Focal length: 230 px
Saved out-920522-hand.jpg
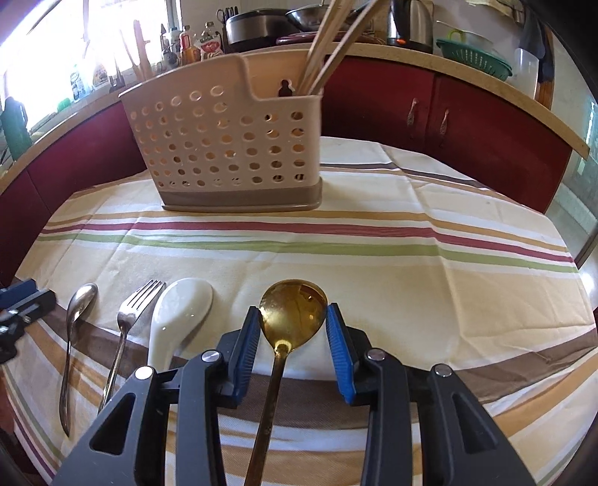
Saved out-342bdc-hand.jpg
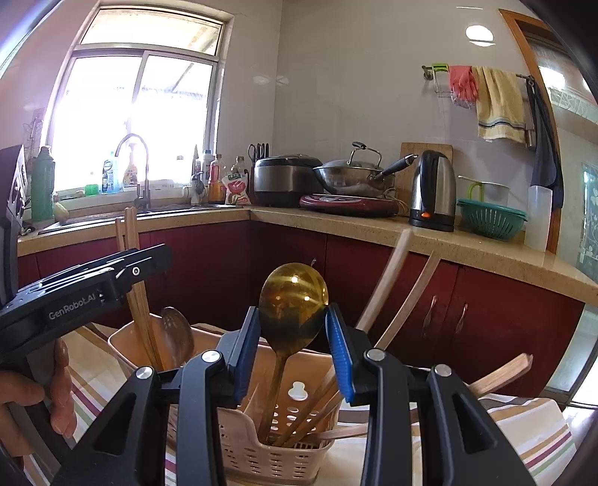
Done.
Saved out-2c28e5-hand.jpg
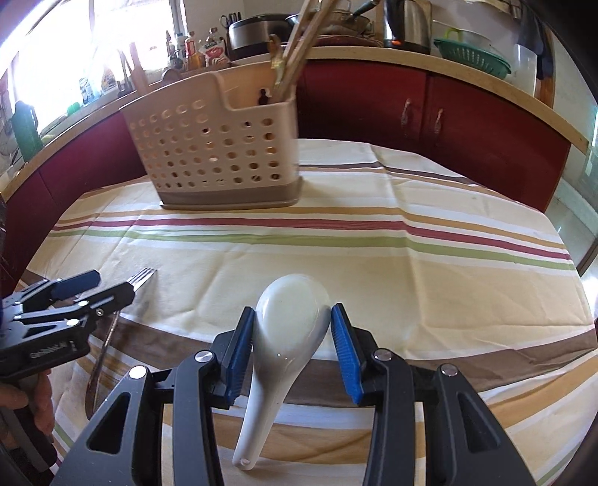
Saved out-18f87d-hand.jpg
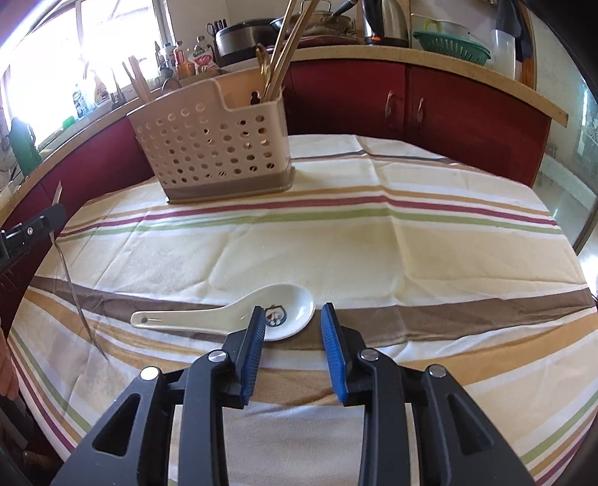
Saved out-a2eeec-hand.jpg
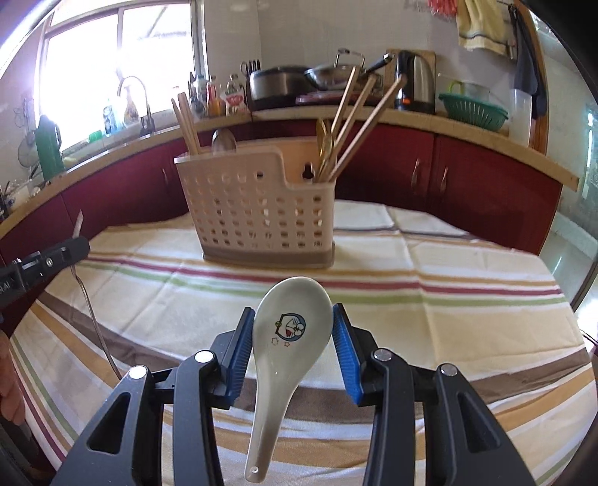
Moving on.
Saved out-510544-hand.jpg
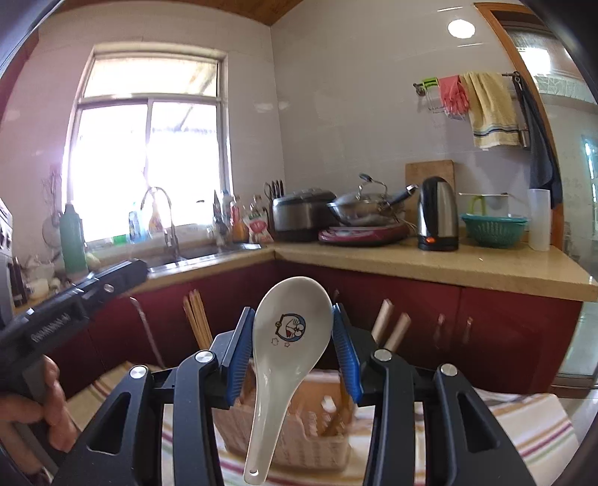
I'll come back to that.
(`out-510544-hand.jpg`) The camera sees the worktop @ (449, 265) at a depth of 17.7 inches.
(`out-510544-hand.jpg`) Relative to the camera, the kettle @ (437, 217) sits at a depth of 22.4 inches.
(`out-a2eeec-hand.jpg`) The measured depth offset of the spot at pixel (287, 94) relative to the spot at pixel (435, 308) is 24.4 inches.
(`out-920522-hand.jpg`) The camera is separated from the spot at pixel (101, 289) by 6.4 inches.
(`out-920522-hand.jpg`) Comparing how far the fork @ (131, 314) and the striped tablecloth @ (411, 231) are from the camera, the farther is the striped tablecloth.
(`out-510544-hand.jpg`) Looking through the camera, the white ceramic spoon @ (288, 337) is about 4.2 inches away.
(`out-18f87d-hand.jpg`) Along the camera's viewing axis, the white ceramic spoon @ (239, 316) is 6.1 inches out.
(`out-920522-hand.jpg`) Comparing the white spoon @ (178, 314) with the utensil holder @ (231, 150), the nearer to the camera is the white spoon.
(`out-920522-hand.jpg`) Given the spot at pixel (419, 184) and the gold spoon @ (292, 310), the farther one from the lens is the spot at pixel (419, 184).
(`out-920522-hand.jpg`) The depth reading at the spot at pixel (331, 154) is 12.3 inches.
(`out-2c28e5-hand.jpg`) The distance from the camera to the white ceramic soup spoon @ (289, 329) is 4.2 inches.
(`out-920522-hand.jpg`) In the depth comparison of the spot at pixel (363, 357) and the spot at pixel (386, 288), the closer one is the spot at pixel (363, 357).
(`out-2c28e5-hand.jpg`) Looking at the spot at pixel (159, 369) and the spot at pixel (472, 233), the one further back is the spot at pixel (472, 233).
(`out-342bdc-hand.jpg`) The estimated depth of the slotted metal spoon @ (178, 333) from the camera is 6.3 inches.
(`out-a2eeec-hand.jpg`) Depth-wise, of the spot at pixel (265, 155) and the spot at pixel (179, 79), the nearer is the spot at pixel (265, 155).
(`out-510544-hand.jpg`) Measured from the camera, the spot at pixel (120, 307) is 21.9 inches away.
